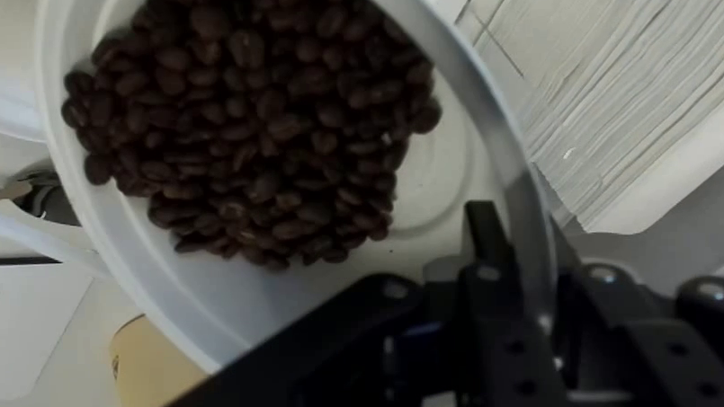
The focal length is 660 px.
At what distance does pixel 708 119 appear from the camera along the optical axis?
1.115ft

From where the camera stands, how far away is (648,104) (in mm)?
359

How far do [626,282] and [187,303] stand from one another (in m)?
0.139

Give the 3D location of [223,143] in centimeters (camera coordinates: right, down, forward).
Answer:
(-3.9, -1.7, 18.7)

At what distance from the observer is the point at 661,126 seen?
35.8cm

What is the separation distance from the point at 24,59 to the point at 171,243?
15.7 centimetres

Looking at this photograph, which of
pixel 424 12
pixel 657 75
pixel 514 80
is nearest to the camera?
pixel 424 12

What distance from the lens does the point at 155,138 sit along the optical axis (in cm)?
18.6

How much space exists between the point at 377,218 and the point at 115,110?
0.078 metres

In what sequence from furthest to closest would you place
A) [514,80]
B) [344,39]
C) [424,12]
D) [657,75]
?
[514,80], [657,75], [344,39], [424,12]

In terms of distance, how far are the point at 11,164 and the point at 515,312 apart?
1.167 feet

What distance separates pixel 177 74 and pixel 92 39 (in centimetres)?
2.4

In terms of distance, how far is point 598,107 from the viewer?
0.380 m

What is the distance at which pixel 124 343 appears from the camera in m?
0.571

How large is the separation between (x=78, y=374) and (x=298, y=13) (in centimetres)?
55.8

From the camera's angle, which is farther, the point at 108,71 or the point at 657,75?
the point at 657,75

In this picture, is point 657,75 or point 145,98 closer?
point 145,98

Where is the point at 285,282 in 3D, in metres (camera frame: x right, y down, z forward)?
(-0.025, 0.025, 0.215)

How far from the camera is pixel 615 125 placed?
1.233ft

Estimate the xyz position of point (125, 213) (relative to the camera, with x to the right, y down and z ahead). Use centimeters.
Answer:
(-7.3, 0.3, 20.6)

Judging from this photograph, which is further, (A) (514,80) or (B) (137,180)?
(A) (514,80)

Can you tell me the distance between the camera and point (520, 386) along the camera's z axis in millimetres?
89

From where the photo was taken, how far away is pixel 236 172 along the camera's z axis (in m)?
0.193
